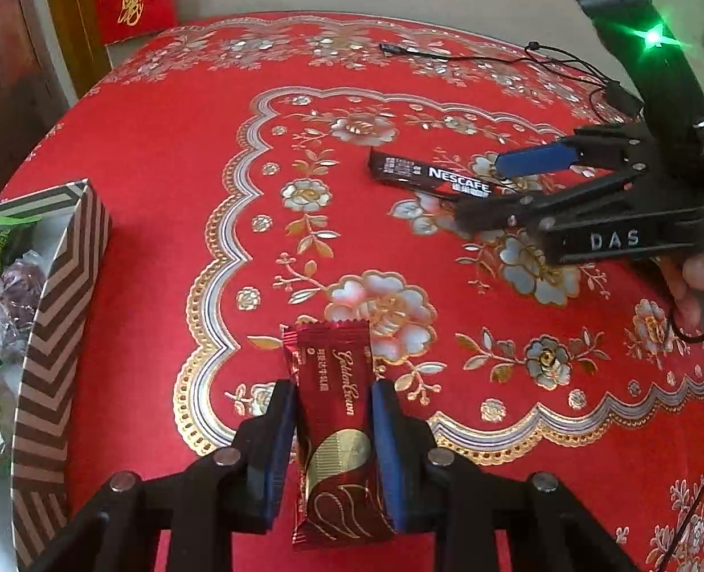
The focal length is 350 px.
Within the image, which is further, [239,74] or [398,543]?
[239,74]

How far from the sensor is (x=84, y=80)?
1.315 ft

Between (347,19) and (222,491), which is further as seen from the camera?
(347,19)

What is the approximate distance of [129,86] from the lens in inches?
10.45

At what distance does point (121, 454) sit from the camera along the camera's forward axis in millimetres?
106

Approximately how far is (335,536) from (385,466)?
37 mm

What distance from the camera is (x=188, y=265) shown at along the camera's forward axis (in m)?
0.157

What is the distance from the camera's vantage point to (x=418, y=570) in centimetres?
9.7

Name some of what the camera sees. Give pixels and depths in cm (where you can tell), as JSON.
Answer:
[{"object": "black cable", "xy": [528, 58]}, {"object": "dark red snack bar", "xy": [338, 436], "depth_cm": 10.8}, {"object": "Nescafe stick", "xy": [428, 180], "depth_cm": 19.3}, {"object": "striped box", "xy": [58, 306], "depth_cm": 10.8}]

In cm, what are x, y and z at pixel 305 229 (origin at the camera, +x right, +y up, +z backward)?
(-2.3, 2.9, -17.5)

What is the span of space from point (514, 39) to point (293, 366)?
65.8cm

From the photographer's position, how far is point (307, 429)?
0.359 ft

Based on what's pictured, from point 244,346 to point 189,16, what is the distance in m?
0.594

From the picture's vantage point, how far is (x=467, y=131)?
250 millimetres

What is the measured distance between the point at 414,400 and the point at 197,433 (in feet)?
0.286

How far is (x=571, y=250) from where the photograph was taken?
119mm

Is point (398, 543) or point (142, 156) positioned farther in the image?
point (142, 156)

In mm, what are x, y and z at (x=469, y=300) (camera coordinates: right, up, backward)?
(57, -7, -163)
